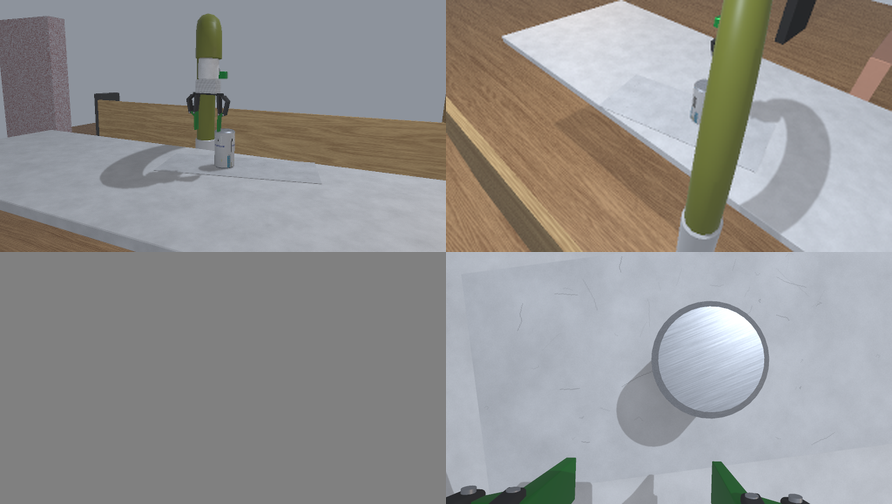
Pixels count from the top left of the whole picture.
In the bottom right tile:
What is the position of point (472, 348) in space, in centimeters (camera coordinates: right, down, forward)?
(-18.8, -2.8, 28.5)

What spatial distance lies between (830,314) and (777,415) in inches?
4.31

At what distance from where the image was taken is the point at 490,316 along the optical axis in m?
0.285

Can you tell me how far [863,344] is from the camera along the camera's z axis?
284 mm

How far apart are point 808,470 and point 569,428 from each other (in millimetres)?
234

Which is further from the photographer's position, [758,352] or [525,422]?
[525,422]

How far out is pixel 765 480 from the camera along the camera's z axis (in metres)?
0.286

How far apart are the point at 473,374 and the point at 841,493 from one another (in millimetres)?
373

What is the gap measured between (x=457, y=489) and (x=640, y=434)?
0.184m

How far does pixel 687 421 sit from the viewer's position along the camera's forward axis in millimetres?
284

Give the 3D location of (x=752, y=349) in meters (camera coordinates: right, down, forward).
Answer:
(0.046, -0.016, 0.162)

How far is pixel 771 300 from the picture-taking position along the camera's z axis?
0.284m

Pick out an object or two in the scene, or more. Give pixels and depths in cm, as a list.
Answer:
- can (710,359): 16.2 cm

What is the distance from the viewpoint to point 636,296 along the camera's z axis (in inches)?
11.20

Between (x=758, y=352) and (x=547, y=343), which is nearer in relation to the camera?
(x=758, y=352)

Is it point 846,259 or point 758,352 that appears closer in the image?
point 758,352

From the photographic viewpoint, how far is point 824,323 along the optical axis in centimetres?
28.4

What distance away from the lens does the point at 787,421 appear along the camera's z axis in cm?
28.4
